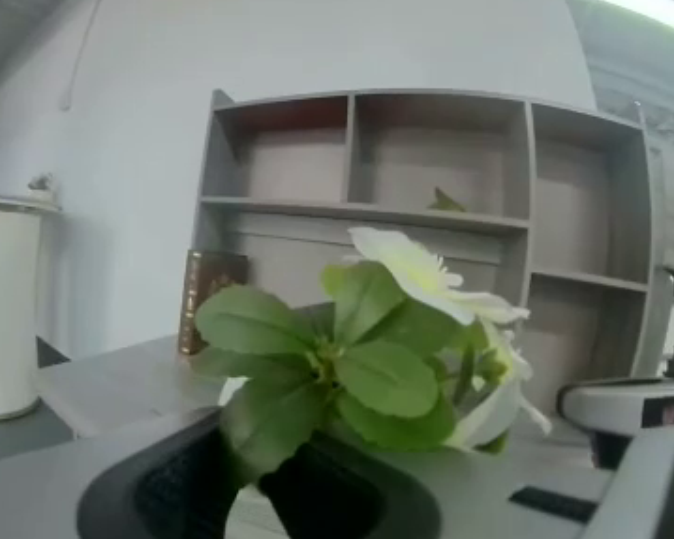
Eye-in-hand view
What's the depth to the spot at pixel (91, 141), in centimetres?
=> 79.2 cm
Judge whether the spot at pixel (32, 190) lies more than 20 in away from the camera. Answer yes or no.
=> yes
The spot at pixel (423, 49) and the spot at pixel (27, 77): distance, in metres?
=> 2.491 m
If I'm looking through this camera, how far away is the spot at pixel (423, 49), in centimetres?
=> 58.5 cm
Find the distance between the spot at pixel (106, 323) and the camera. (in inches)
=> 30.4 in
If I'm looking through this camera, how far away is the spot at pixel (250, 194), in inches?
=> 26.2 in
